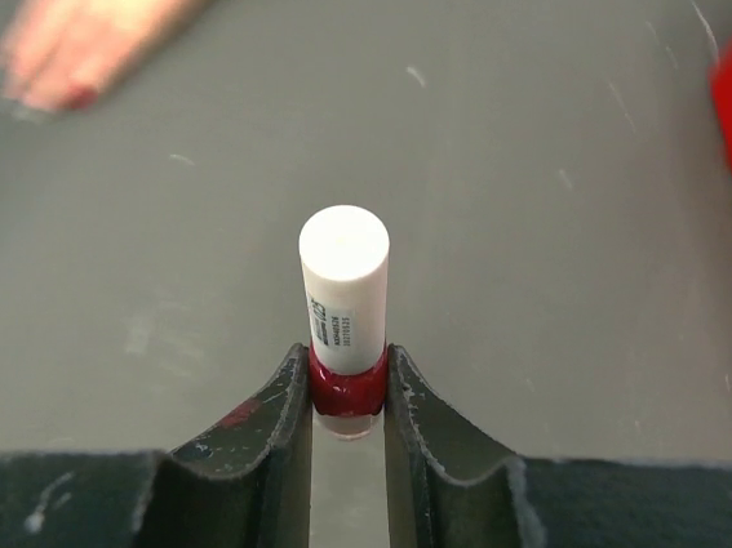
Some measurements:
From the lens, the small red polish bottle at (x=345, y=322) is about 9 cm away.
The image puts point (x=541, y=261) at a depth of 28 cm.
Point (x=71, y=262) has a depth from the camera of 31 cm.
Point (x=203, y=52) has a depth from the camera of 34 cm.
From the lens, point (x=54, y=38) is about 33 cm away.
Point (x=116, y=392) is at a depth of 29 cm.
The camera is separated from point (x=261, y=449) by 8 cm.
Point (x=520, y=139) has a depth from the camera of 30 cm.
